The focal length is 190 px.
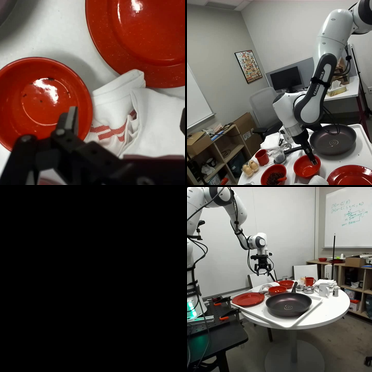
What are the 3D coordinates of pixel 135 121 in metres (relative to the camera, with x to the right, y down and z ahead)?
(0.067, 0.045, 0.290)

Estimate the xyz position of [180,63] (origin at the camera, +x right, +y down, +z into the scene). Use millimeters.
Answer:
(148, -49, 317)

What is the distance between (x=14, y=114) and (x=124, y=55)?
0.705 ft

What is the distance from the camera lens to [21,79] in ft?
1.040

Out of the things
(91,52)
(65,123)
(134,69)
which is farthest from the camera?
(91,52)

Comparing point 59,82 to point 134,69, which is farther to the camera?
point 59,82

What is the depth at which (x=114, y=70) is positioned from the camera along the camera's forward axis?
0.308m

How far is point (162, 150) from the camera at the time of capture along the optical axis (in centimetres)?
34.3

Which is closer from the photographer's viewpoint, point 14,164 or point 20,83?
point 14,164

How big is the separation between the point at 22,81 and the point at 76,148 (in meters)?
0.255

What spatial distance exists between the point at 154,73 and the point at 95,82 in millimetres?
101

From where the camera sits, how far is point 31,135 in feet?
0.353

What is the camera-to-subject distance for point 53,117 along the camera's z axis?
34.2 centimetres

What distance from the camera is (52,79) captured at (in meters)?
0.328

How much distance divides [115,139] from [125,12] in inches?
8.24

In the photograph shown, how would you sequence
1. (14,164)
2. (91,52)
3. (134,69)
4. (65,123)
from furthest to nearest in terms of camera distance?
1. (91,52)
2. (134,69)
3. (65,123)
4. (14,164)

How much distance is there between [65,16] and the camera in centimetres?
31.2

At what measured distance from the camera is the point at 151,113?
32.3 centimetres

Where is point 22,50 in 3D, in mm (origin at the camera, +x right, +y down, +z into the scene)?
(-120, -72, 324)

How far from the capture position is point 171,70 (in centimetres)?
31.3

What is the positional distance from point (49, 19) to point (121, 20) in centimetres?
11.9

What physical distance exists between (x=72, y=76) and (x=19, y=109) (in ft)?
0.419

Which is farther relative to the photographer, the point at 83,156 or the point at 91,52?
the point at 91,52
